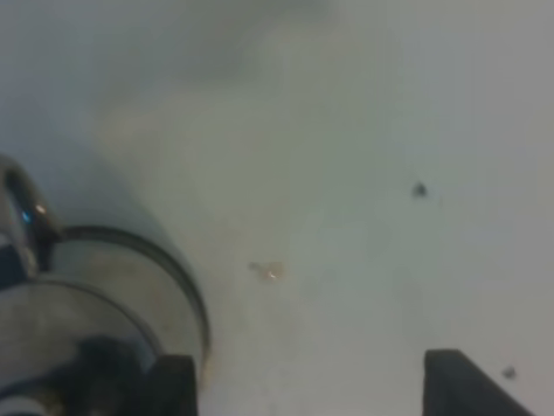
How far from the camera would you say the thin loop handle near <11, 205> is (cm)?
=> Roughly 22.0 centimetres from the viewpoint.
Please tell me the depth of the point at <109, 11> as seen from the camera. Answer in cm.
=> Roughly 27.4 centimetres.
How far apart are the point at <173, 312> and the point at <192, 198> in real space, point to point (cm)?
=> 5.2 centimetres
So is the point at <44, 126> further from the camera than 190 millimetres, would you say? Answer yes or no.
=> Yes
